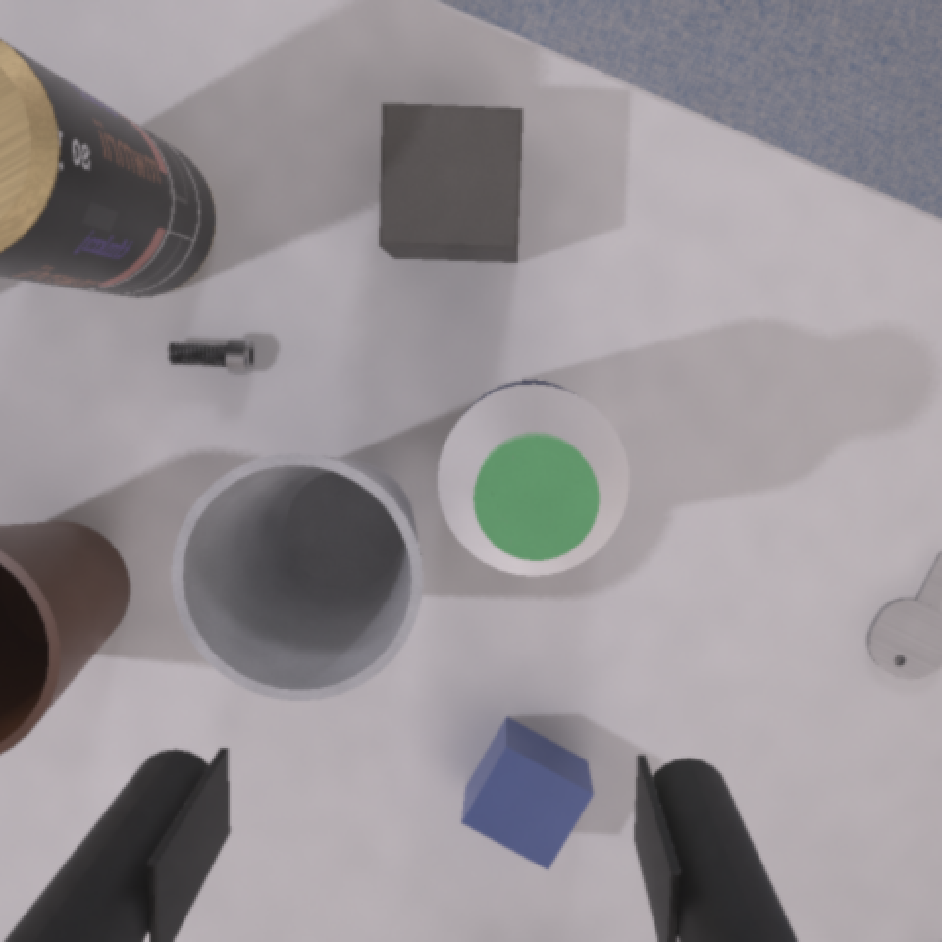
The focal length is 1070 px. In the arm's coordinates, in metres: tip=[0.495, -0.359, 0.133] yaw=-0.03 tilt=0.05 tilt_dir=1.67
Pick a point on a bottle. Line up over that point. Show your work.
Bottle: pixel (532, 477)
Spot straight below the gripper: (476, 556)
Gap right in the picture ≈ 0.017 m
Gap up in the picture ≈ 0.042 m
Picture right, in the arm's axes = (cos(yaw), sin(yaw)) = (cos(-0.03), sin(-0.03)) = (1.000, -0.030)
Picture up, in the arm's axes = (-sin(yaw), cos(yaw)) = (0.030, 1.000)
Move = gap right · picture right + gap up · picture up = 0.017 · (1.000, -0.030) + 0.042 · (0.030, 1.000) = (0.018, 0.041) m
Target = tip + move = (0.495, -0.359) + (0.018, 0.041) = (0.513, -0.318) m
Length of the move = √(0.018² + 0.041²) = 0.045 m
Lined up to begin with (within 0.02 m)? 0.045 ≥ 0.02, so no
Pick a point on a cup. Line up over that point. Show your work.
Cup: pixel (299, 575)
Spot straight below the gripper: (476, 556)
Gap right in the picture ≈ -0.060 m
Gap up in the picture ≈ -0.006 m
Picture right, in the arm's axes = (cos(yaw), sin(yaw)) = (cos(-0.03), sin(-0.03)) = (1.000, -0.030)
Picture up, in the arm's axes = (-sin(yaw), cos(yaw)) = (0.030, 1.000)
Move = gap right · picture right + gap up · picture up = -0.060 · (1.000, -0.030) + (-0.006) · (0.030, 1.000) = (-0.060, -0.004) m
Target = tip + move = (0.495, -0.359) + (-0.060, -0.004) = (0.435, -0.363) m
Length of the move = √((-0.060)² + (-0.004)²) = 0.060 m
Lined up to begin with (within 0.02 m)? 0.060 ≥ 0.02, so no
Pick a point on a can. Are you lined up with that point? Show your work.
Can: pixel (30, 171)
Spot straight below the gripper: (476, 556)
Gap right in the picture ≈ -0.093 m
Gap up in the picture ≈ 0.107 m
Picture right, in the arm's axes = (cos(yaw), sin(yaw)) = (cos(-0.03), sin(-0.03)) = (1.000, -0.030)
Picture up, in the arm's axes = (-sin(yaw), cos(yaw)) = (0.030, 1.000)
Move = gap right · picture right + gap up · picture up = -0.093 · (1.000, -0.030) + 0.107 · (0.030, 1.000) = (-0.090, 0.110) m
Target = tip + move = (0.495, -0.359) + (-0.090, 0.110) = (0.405, -0.249) m
Length of the move = √((-0.090)² + 0.110²) = 0.142 m
Lined up (within 0.02 m)? 0.142 ≥ 0.02, so no
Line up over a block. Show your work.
Block: pixel (526, 793)
Spot straight below the gripper: (476, 556)
Gap right in the picture ≈ 0.018 m
Gap up in the picture ≈ -0.073 m
Picture right, in the arm's axes = (cos(yaw), sin(yaw)) = (cos(-0.03), sin(-0.03)) = (1.000, -0.030)
Picture up, in the arm's axes = (-sin(yaw), cos(yaw)) = (0.030, 1.000)
Move = gap right · picture right + gap up · picture up = 0.018 · (1.000, -0.030) + (-0.073) · (0.030, 1.000) = (0.016, -0.074) m
Target = tip + move = (0.495, -0.359) + (0.016, -0.074) = (0.511, -0.433) m
Length of the move = √(0.016² + (-0.074)²) = 0.076 m
Lined up to begin with (within 0.02 m)? 0.076 ≥ 0.02, so no
